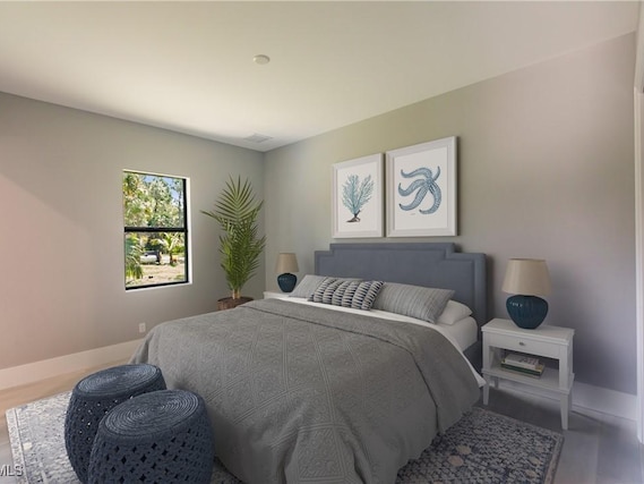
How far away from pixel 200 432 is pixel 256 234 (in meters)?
3.65

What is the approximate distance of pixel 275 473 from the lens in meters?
1.48

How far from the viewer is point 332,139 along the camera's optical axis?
4.20 metres

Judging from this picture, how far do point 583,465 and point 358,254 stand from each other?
2397 millimetres

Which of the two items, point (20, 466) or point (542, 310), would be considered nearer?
point (20, 466)

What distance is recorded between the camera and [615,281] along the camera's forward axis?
2.48 metres

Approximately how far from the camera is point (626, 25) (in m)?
2.31

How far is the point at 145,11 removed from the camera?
1969 millimetres

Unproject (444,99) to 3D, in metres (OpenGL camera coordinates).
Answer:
(1.14, 1.34, -3.24)

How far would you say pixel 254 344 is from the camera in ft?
6.77

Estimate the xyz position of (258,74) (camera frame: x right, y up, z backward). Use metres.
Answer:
(-0.52, 1.36, -2.74)

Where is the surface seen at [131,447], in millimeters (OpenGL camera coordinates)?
(-780, -839, -1355)

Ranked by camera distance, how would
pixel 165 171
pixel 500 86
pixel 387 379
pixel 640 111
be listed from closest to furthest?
pixel 387 379 → pixel 640 111 → pixel 500 86 → pixel 165 171

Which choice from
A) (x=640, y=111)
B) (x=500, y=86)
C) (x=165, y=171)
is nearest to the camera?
(x=640, y=111)

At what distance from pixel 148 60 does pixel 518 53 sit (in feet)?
9.04

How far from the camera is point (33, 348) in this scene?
307 centimetres

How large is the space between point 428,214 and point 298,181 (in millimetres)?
1933

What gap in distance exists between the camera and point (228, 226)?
4.40 meters

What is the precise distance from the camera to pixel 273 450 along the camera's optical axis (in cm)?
150

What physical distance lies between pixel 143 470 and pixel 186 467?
0.17m

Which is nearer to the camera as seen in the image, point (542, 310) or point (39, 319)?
point (542, 310)

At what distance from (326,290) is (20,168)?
3.05 m
